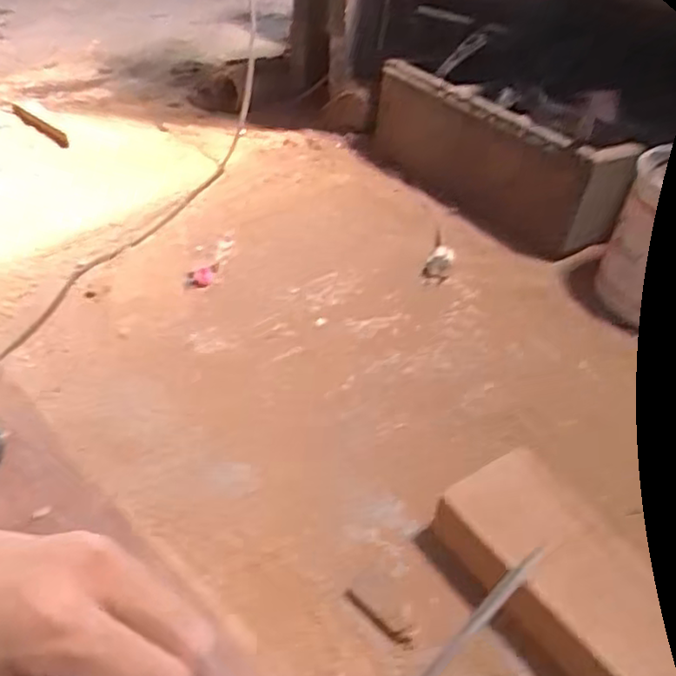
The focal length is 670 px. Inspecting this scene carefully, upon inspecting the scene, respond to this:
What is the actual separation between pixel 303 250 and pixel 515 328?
34.9cm

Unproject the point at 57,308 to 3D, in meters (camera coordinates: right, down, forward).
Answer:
(-0.390, -0.041, 0.938)

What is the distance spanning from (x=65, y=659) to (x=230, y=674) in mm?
401

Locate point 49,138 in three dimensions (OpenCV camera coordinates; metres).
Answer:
(-0.617, -0.427, 1.444)

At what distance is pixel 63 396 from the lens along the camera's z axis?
0.807 metres

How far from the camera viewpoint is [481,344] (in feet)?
3.018

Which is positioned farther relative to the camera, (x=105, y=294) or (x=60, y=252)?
(x=60, y=252)

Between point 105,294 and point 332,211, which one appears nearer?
point 105,294

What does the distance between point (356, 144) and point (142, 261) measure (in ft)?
1.774

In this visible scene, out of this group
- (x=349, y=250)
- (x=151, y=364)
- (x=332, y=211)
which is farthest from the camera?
(x=332, y=211)

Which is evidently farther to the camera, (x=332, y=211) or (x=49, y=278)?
(x=332, y=211)

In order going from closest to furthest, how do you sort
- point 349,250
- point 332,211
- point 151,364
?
point 151,364, point 349,250, point 332,211

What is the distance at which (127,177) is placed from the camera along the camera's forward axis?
1.326 meters

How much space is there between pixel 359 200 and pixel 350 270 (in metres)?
0.239

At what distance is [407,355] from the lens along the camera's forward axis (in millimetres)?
890

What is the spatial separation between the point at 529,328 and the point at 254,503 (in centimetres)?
46.8

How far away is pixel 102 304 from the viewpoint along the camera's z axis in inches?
37.49

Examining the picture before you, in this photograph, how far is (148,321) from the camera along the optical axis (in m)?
0.915

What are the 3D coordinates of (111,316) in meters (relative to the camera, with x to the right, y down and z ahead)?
(-0.314, -0.029, 0.933)

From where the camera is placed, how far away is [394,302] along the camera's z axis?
958 millimetres

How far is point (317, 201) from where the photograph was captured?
118.5cm

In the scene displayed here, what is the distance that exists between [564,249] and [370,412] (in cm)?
47.6

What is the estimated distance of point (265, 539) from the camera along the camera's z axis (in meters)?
0.675
